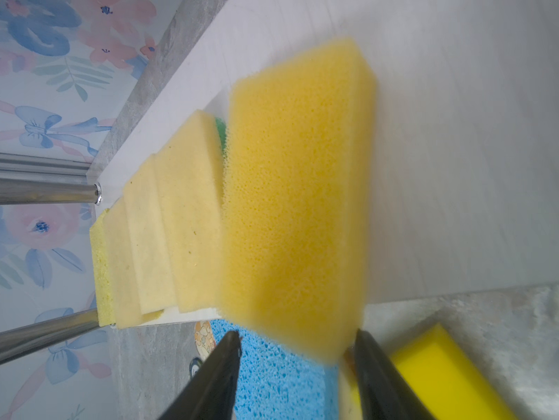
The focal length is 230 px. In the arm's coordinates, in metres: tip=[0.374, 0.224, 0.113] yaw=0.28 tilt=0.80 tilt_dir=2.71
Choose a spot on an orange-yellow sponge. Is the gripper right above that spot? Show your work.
Orange-yellow sponge: pixel (294, 200)
Spot straight below the gripper: (294, 344)
Gap right in the picture ≈ 0.000 m
Gap up in the picture ≈ 0.054 m
Picture right, in the arm's axes = (cos(yaw), sin(yaw)) = (cos(0.28), sin(0.28)) = (0.961, 0.276)
Picture up, in the arm's axes = (-sin(yaw), cos(yaw)) = (-0.276, 0.961)
Move = gap right · picture right + gap up · picture up = 0.000 · (0.961, 0.276) + 0.054 · (-0.276, 0.961) = (-0.015, 0.052) m
Target = tip + move = (0.374, 0.224) + (-0.015, 0.052) = (0.359, 0.276) m
Length of the move = √((-0.015)² + 0.052²) = 0.054 m
Lined up (within 0.02 m)? 0.054 ≥ 0.02, so no
